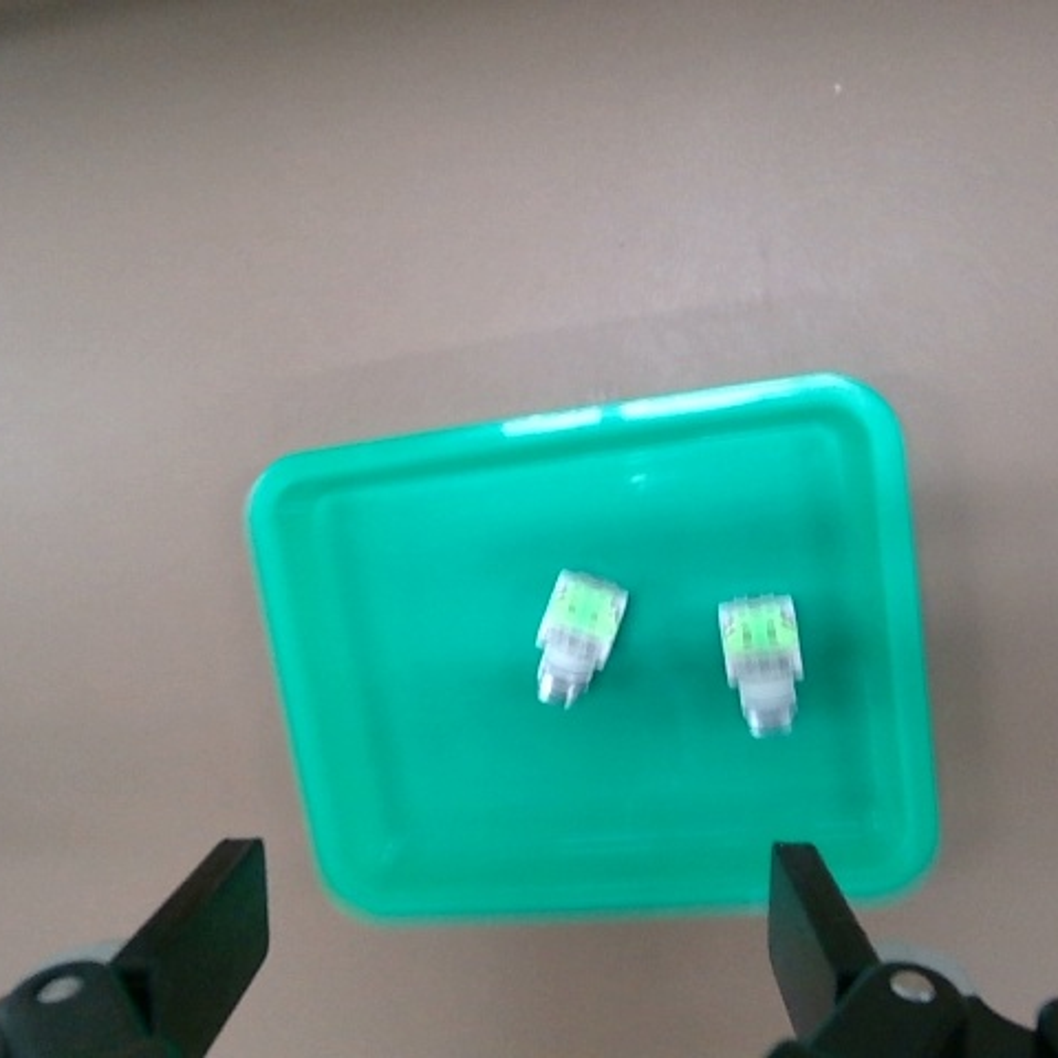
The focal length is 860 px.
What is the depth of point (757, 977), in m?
0.484
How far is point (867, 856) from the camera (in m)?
0.441
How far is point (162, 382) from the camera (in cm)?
47.6
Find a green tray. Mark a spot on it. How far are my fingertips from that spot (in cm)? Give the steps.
Where the fingertips would meet: pixel (521, 861), depth ≈ 16.4 cm
Green tray: pixel (463, 799), depth ≈ 49.3 cm
Ahead = object depth − fingertip depth = 49.3 − 16.4 = 32.9 cm
Right of the fingertips ≈ -5.4 cm
Down from the fingertips ≈ 8.8 cm
Straight-line distance = √(ahead² + right² + down²) = √(32.9² + (-5.4)² + 8.8²) = 34.5 cm
